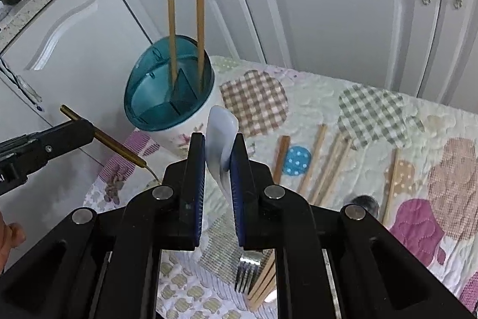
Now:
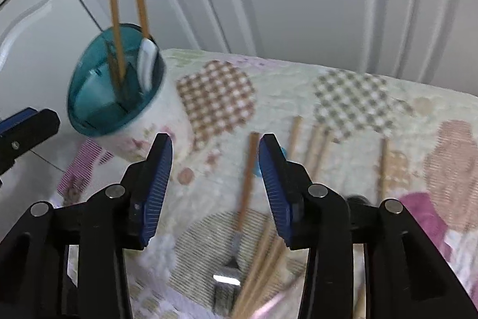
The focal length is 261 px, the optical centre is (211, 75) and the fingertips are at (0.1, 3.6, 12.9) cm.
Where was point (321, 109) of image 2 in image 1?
[343, 119]
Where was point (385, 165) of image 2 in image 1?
[394, 172]
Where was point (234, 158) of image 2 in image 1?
[266, 156]
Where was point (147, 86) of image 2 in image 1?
[198, 91]
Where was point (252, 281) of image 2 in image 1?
[271, 264]
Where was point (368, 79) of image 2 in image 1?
[387, 95]
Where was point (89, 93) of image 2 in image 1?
[144, 92]
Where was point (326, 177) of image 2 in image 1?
[342, 179]
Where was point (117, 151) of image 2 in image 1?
[167, 143]
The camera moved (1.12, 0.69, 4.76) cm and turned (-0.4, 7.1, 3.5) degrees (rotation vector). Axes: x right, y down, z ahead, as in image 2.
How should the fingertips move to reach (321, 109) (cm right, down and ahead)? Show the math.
Match in image 1: (343, 119)
Lens distortion: too large to triangulate
Estimated depth ≈ 28.2 cm
Right of the camera ≈ 12.8 cm
Down from the camera ≈ 3.9 cm
Offset = (right, down, depth) − fingertips = (12.8, 3.9, 28.2) − (0.1, 3.6, 12.9) = (12.7, 0.3, 15.3) cm
Is that point where the fingertips would close? no
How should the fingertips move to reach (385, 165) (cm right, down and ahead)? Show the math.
Match in image 1: (394, 172)
Lens distortion: too large to triangulate
Estimated depth ≈ 21.2 cm
Right of the camera ≈ 17.9 cm
Down from the camera ≈ 9.2 cm
Offset = (right, down, depth) − fingertips = (17.9, 9.2, 21.2) − (0.1, 3.6, 12.9) = (17.8, 5.6, 8.3) cm
Is that point where the fingertips would close? no
